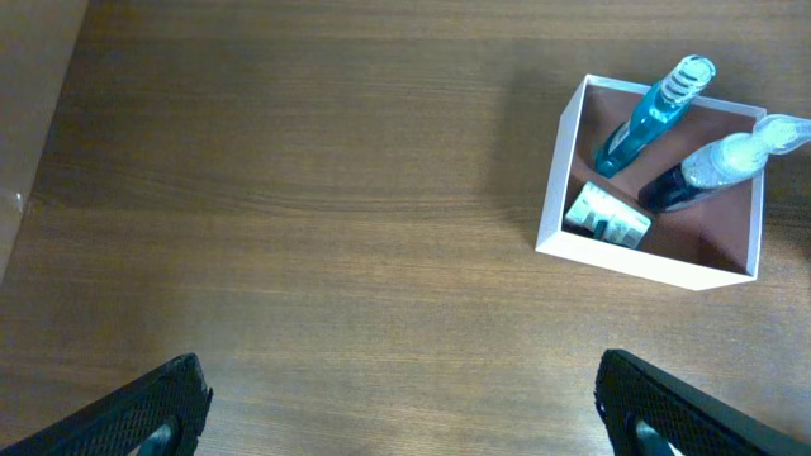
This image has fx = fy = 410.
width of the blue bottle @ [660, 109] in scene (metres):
0.037
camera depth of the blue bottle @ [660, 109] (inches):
15.6
